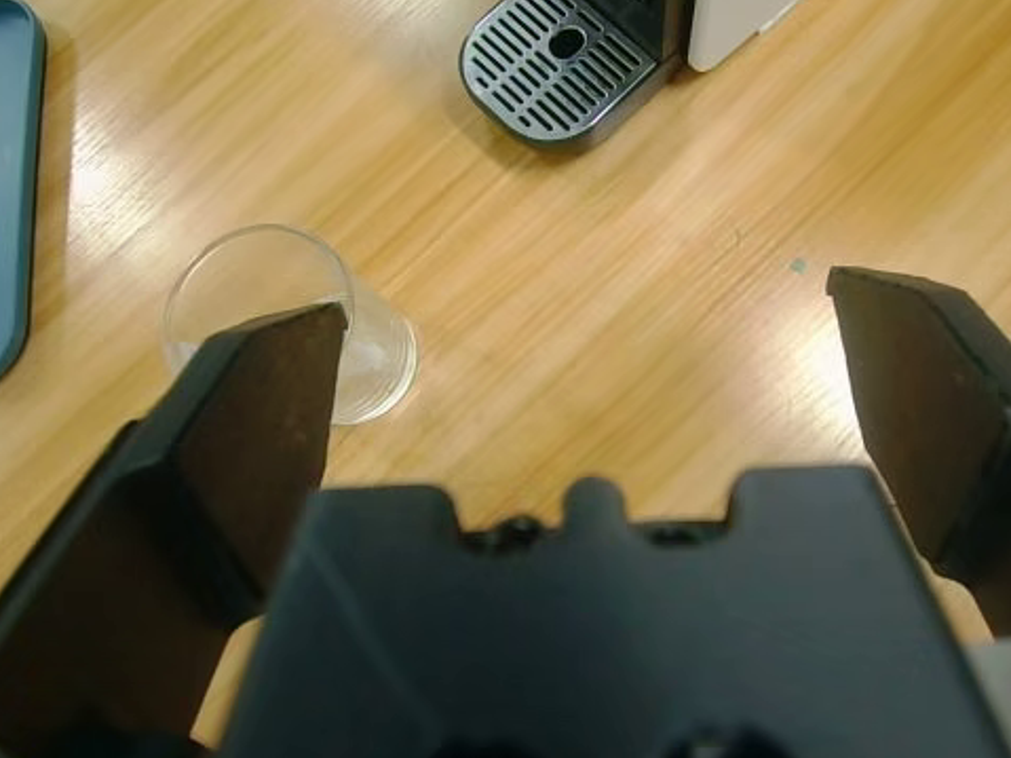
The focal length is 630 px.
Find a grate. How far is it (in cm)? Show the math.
Pixel: (545, 64)
Edges: (495, 117), (598, 14)
Span in the image = sqrt((598 - 495)^2 + (117 - 14)^2) = 146 px
True span ≈ 7.5 cm
Depth = focal length * true span / span in the image = 630 * 7.5 / 146 = 32.4 cm
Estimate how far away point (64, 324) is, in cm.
32.5
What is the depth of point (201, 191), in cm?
33.6
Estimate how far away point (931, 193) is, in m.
0.31
